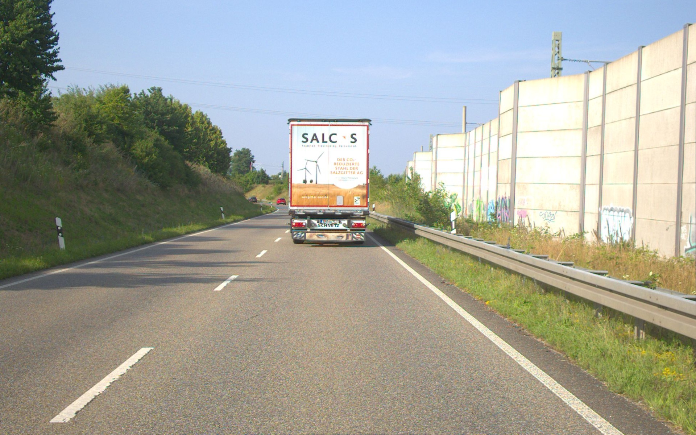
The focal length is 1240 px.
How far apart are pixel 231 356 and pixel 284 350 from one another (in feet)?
2.45

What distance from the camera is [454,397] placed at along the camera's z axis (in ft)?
32.2

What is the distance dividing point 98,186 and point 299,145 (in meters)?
23.0

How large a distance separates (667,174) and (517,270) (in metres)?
15.8

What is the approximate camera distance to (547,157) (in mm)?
48067

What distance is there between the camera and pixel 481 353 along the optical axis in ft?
41.7

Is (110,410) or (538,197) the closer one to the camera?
(110,410)

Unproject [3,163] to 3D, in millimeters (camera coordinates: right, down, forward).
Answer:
(-12343, -1764, 44754)

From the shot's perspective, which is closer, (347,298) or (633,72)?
(347,298)

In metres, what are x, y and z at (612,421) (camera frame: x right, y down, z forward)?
(1.89, 1.47, 8.81)

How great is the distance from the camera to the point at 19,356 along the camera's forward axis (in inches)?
477

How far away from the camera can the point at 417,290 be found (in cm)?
2153

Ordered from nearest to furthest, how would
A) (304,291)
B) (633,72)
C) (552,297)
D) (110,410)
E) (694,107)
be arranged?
1. (110,410)
2. (552,297)
3. (304,291)
4. (694,107)
5. (633,72)

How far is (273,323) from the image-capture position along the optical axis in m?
15.8

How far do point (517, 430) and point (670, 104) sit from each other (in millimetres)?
27568

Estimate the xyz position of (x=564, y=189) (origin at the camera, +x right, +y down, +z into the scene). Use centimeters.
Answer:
(825, -90, 4686)

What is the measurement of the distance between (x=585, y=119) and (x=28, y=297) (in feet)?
98.6

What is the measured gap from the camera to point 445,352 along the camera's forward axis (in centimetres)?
1286

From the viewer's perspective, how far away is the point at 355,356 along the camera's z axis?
12.4 meters

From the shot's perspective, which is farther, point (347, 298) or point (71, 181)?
point (71, 181)

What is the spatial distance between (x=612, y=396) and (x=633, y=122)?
99.2ft

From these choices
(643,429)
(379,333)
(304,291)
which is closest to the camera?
(643,429)

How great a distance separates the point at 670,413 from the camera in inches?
342
